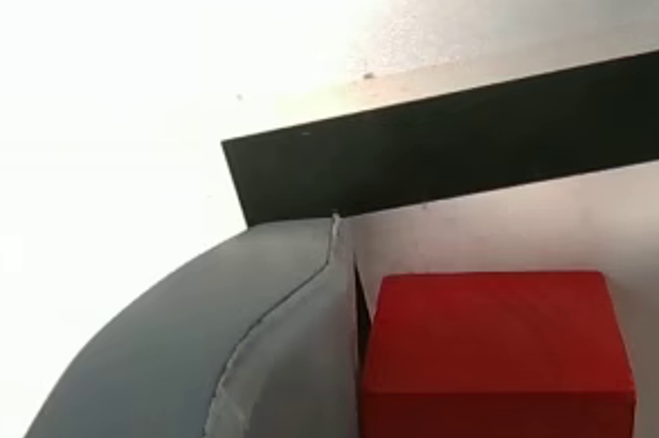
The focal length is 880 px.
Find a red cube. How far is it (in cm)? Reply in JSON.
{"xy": [498, 391], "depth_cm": 12.7}
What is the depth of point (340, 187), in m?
0.16
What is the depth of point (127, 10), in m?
0.15
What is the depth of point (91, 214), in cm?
16.6
